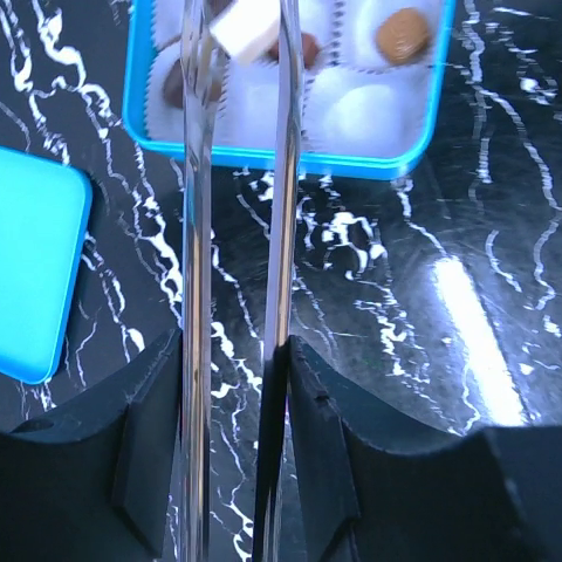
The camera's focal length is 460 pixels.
Input: What forward advance puts the fingertips level with the blue box at pixel (334, 165)? Use cm.
Output: approx. 14 centimetres
Input: What's the approach-axis offset to the empty cup at pixel (363, 111) from the fingertips? Use cm.
Output: approx. 19 centimetres
Input: Which way should I jog the tool to line it up with the empty cup at pixel (363, 111), left or right?
Output: right
Input: From the wrist camera, does the blue box at pixel (334, 165) show up left or right of the gripper?
Output: right
